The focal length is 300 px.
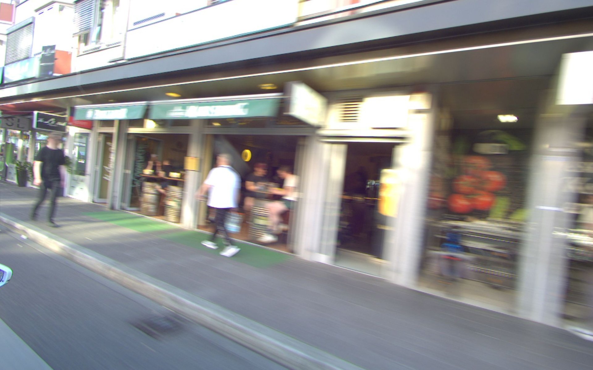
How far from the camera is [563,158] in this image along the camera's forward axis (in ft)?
12.2

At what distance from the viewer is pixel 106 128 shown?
9508 millimetres

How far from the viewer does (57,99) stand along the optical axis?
9.06 metres

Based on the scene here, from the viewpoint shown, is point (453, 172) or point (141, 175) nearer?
point (453, 172)

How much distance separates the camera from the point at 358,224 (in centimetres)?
881

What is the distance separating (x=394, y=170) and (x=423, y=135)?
151 cm

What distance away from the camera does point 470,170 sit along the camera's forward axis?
6859mm

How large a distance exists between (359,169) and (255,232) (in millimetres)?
9059

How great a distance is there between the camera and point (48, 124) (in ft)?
33.0

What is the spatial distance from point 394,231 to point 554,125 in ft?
7.87

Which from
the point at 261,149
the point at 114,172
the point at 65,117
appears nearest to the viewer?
the point at 114,172

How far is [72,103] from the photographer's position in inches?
378

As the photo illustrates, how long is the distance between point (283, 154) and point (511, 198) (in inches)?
463

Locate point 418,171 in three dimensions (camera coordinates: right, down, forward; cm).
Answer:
(182, -32, 460)

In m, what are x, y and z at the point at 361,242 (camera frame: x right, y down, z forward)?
(1.62, 1.21, 7.73)

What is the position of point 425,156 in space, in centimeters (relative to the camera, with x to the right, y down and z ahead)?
(190, -53, 455)

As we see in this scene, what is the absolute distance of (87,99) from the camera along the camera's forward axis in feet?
28.1

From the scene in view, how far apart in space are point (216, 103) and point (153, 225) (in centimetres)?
380

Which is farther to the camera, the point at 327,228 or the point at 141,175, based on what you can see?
the point at 141,175

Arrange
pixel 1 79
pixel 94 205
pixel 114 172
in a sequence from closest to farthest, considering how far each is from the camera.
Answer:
pixel 114 172
pixel 94 205
pixel 1 79

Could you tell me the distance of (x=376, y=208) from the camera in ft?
30.4

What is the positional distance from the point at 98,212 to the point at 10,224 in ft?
7.01

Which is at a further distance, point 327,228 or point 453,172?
point 453,172
